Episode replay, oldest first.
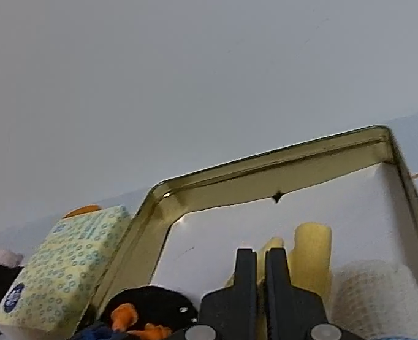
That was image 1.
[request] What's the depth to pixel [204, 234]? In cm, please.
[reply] 30.3 cm
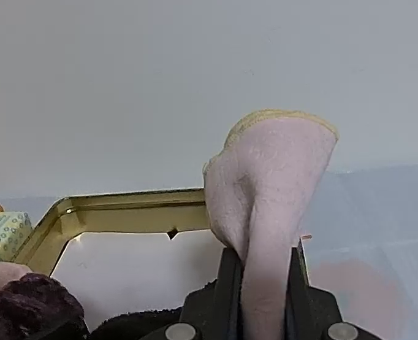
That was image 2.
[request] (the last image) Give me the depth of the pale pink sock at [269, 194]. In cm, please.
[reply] 11.2 cm
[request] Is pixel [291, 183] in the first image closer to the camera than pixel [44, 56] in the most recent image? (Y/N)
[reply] Y
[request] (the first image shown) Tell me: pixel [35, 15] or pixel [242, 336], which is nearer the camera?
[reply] pixel [242, 336]
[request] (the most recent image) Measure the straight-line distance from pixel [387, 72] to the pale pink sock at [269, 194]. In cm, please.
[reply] 29.0 cm
